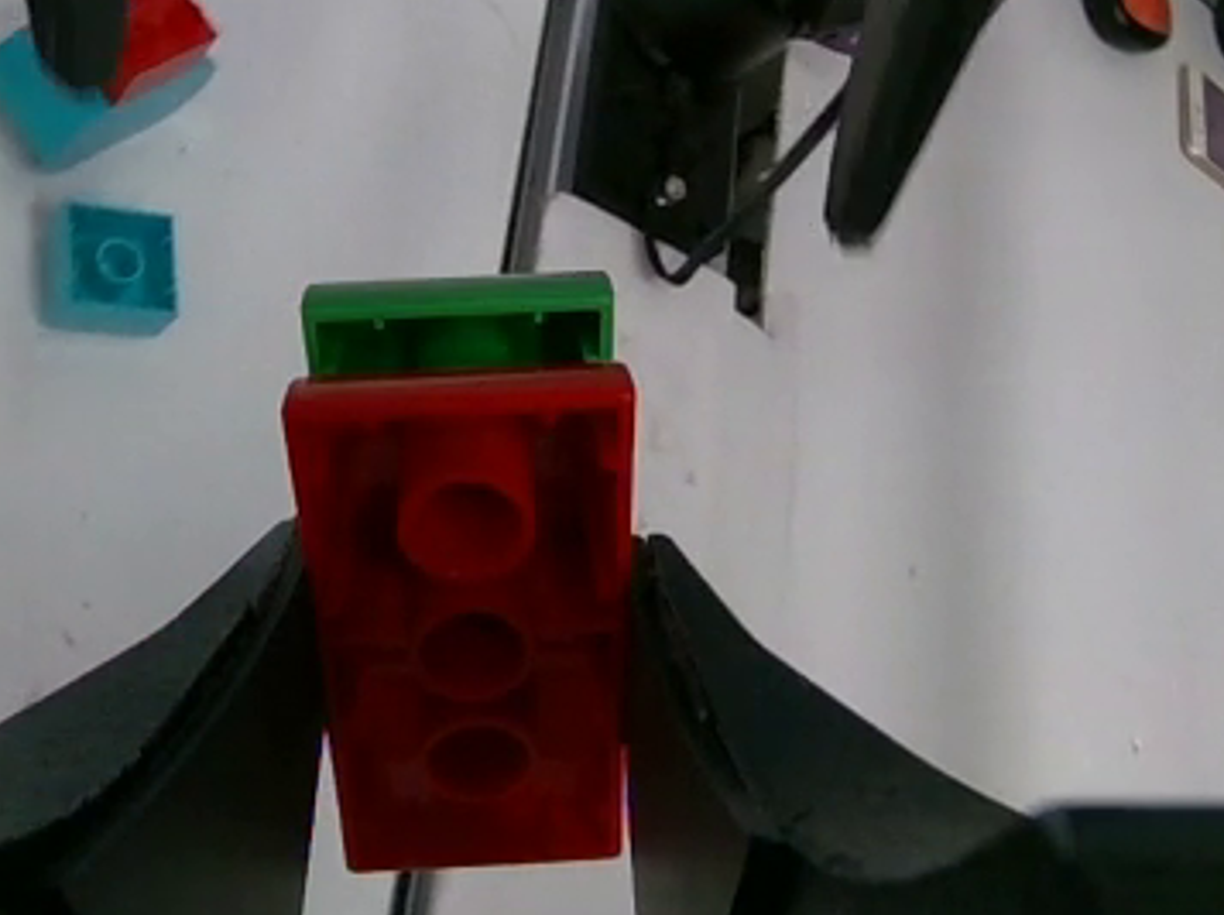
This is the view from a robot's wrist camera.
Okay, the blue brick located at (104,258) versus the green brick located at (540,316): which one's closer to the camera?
The green brick, I think.
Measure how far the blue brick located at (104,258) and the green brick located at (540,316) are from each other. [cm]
I get 27.6 centimeters.
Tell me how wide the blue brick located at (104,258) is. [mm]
The blue brick located at (104,258): about 35 millimeters.
